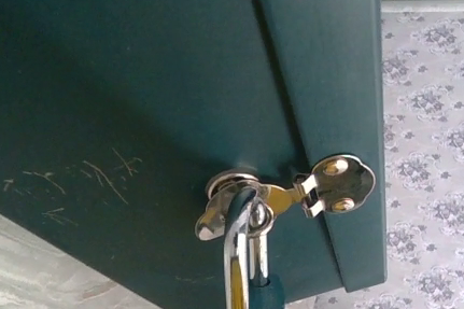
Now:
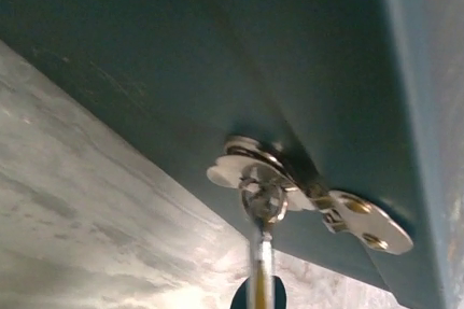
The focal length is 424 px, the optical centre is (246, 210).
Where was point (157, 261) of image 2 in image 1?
[0, 284]
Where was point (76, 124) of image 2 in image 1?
out of view
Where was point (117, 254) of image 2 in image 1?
out of view
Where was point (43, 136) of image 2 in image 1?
out of view
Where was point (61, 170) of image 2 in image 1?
out of view
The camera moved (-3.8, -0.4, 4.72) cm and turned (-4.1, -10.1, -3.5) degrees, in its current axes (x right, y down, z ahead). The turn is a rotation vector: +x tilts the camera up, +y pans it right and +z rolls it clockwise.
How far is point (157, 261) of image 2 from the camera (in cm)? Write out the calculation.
In image 1: (0, 284)
Lens distortion: small
Corrected for the turn = (0, 284) rotated by (4.1, 10.1, 3.5) degrees = (90, 237)
Shift in x = 90 − 157 = -67 px
Pixels from centre = 90 − 246 = -156 px
Depth = (focal length × move right − pixels from centre × move ahead) ÷ shift = (424 × (-3.8) − (-156) × 4.72) ÷ (-67) = (-1611.2 − (-736.32)) ÷ (-67) = -874.88 ÷ (-67) = 13.1 cm
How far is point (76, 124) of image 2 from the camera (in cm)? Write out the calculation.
In image 1: out of view, so can't triangulate
Depth ≈ 9.2 cm
